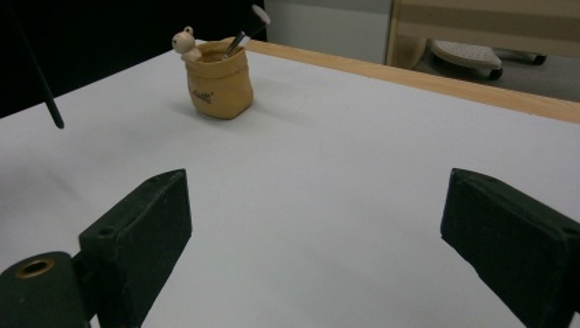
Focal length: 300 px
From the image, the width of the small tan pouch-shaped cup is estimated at 7.5 cm.
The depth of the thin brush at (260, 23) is 33.7 cm.
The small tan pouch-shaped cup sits 34.8 cm from the camera.
